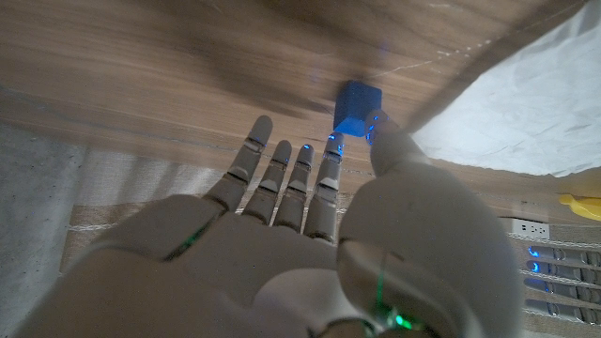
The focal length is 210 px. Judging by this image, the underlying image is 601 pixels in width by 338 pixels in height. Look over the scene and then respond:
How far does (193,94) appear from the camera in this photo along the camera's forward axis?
0.193 meters

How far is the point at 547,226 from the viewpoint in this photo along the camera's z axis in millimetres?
572

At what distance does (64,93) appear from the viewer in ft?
0.788

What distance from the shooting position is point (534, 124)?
150 millimetres

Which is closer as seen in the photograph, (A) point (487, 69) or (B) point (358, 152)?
(A) point (487, 69)

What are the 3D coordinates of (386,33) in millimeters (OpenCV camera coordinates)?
(41, -66, 105)

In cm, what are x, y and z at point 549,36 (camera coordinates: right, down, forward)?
(10.6, -5.6, 9.1)

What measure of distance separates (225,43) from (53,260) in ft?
2.495

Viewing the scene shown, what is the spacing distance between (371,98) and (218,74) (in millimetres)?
113

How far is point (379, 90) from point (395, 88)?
13mm

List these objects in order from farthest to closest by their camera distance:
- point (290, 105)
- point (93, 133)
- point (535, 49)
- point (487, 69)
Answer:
point (93, 133) → point (290, 105) → point (487, 69) → point (535, 49)

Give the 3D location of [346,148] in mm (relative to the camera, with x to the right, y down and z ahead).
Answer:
(55, -33, 267)

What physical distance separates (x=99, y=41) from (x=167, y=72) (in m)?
0.040

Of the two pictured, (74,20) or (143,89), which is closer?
(74,20)

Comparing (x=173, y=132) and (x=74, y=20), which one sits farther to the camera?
(x=173, y=132)

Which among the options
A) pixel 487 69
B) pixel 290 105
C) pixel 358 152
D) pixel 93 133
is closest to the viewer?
pixel 487 69

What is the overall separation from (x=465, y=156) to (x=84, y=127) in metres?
0.581

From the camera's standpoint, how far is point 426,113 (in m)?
0.165

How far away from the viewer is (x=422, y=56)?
0.116 m

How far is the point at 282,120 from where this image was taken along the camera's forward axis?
0.713 ft

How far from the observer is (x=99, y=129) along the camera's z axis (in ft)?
1.193

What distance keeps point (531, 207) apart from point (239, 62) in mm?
613

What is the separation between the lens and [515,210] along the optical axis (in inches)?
19.95
